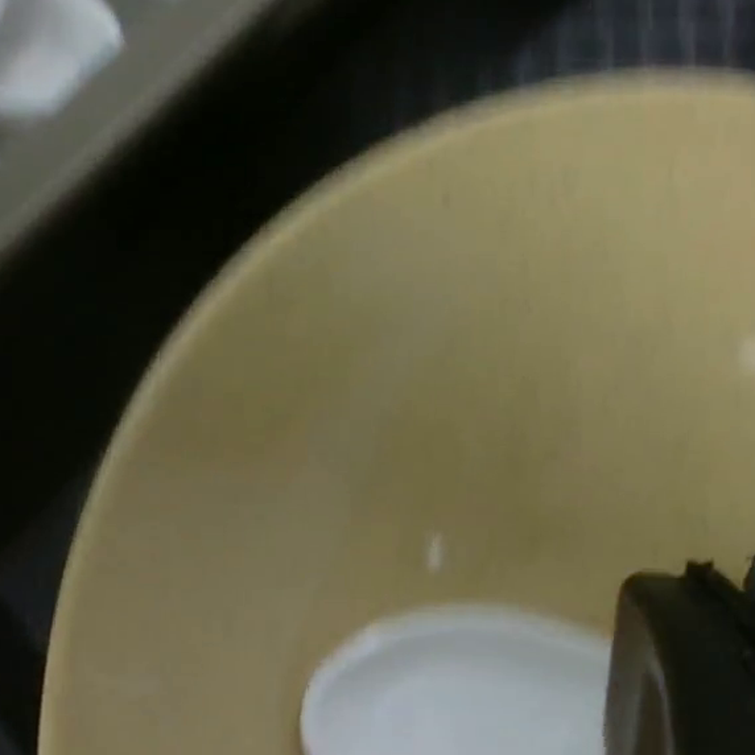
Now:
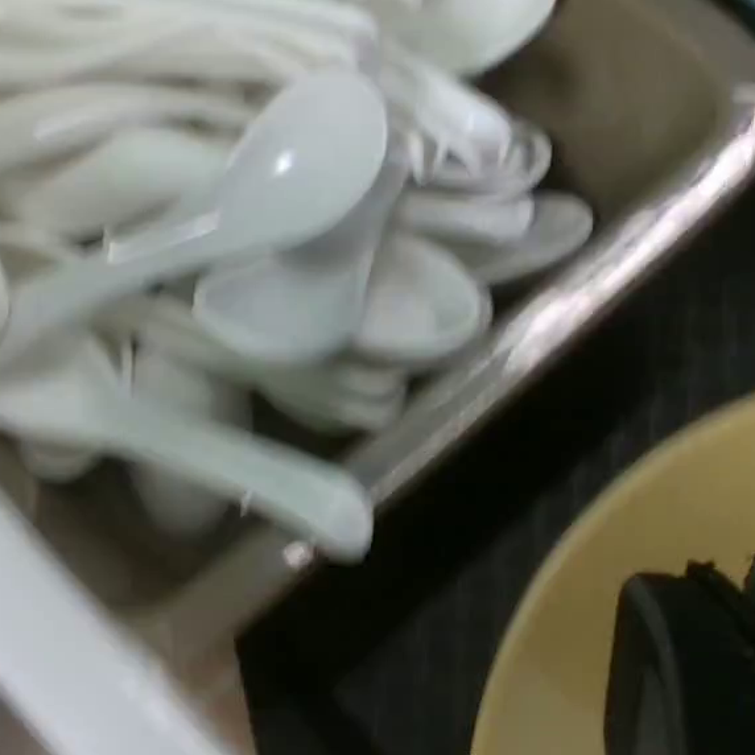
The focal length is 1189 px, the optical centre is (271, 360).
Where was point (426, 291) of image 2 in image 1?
[74, 43]
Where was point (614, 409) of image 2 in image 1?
hidden
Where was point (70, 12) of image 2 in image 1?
out of view
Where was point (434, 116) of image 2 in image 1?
out of view
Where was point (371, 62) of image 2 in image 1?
out of view
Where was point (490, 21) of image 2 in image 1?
out of view
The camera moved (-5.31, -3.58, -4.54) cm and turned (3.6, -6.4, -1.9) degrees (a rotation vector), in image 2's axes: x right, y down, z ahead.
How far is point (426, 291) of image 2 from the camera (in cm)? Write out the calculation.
Match in image 1: (74, 43)
Lens distortion: small
Corrected for the turn = (74, 43) rotated by (-3.6, 6.4, 1.9) degrees = (219, 121)
Shift in x = 219 - 426 = -207 px
Pixels from centre = 219 - 271 = -52 px
Depth = (focal length * move right - pixels from centre * move ahead) / shift = (1189 * (-5.31) - (-52) * (-4.54)) / (-207) = (-6313.59 - 236.08) / (-207) = -6549.67 / (-207) = 31.6 cm
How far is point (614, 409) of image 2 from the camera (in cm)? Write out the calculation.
Match in image 1: hidden, so can't triangulate
Estimated depth ≈ 35.4 cm
